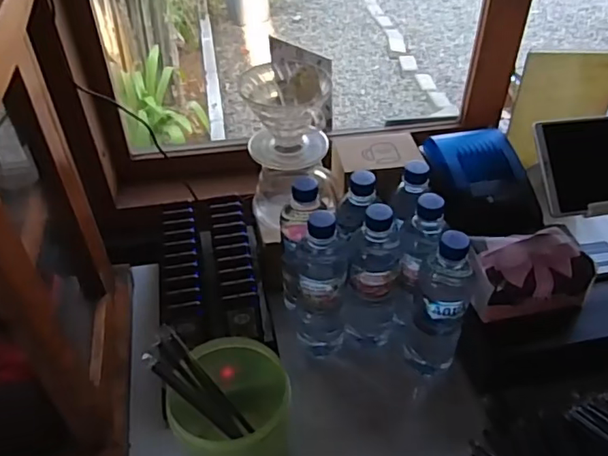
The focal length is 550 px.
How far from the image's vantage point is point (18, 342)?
479mm

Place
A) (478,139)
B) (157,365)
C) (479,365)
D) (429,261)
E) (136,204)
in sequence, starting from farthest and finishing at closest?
1. (136,204)
2. (478,139)
3. (479,365)
4. (429,261)
5. (157,365)

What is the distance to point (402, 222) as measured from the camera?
26.75 inches

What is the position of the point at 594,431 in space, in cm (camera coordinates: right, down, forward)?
(32.8, 23.0, 59.6)

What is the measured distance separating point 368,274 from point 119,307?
349mm

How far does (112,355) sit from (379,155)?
426mm

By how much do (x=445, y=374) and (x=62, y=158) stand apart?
53.0cm

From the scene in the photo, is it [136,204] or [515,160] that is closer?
[515,160]

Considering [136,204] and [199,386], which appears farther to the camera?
[136,204]

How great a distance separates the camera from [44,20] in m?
0.603

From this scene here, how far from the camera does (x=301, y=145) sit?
72.7cm

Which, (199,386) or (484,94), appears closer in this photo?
(199,386)

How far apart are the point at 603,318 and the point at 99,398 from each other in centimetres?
60.4

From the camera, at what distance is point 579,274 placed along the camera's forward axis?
632mm

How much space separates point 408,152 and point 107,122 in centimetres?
45.1

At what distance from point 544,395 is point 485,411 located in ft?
0.240

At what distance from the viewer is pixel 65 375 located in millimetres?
543

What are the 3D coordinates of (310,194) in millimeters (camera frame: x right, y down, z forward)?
(8, -40, 645)

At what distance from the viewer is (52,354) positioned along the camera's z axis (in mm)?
521

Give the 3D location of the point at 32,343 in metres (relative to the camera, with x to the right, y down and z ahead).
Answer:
(-0.236, 0.101, 0.493)

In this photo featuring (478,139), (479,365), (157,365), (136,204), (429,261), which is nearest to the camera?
(157,365)

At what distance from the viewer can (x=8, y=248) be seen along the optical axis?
0.447 meters

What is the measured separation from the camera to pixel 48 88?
0.619 meters
